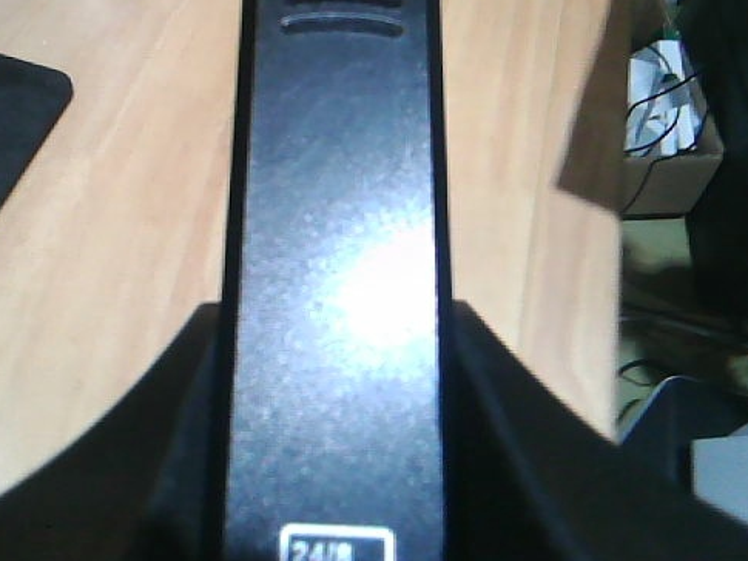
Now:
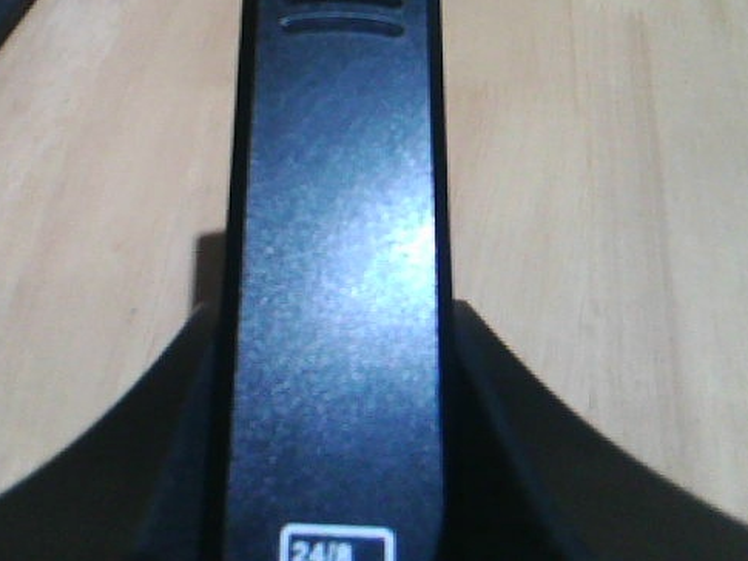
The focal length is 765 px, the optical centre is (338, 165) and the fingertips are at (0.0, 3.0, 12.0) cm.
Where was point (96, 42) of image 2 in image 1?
[72, 189]
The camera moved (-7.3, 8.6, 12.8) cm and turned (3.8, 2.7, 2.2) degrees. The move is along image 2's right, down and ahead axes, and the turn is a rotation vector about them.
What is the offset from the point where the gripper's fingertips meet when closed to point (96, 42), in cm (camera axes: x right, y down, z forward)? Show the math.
Match in image 1: (72, 189)
Lens distortion: small
With the camera's turn undone = (72, 189) rotated by (-3.8, -2.7, -2.2) degrees = (32, 252)
Disparity in y = 252 − 42 = 210 px
Pixels from centre = 252 − 165 = 87 px
Depth = (focal length × move down − pixels from centre × move ahead) ÷ disparity = (765 × 8.6 − 87 × 12.8) ÷ 210 = (6579 − 1113.6) ÷ 210 = 5465.4 ÷ 210 = 26.0 cm
Right of the camera = (x − centre x) × depth ÷ focal length = (96 − 338) × 26.0 ÷ 765 = -8.2 cm
Down from the camera = (y − centre y) × depth ÷ focal length = (42 − 165) × 26.0 ÷ 765 = -4.2 cm
From the fingertips = (right, down, depth) − fingertips = (-8.2, -4.2, 26.0) − (0.0, 3.0, 12.0) = (-8.2, -7.2, 14.0) cm
Would the fingertips close on that exact spot? no
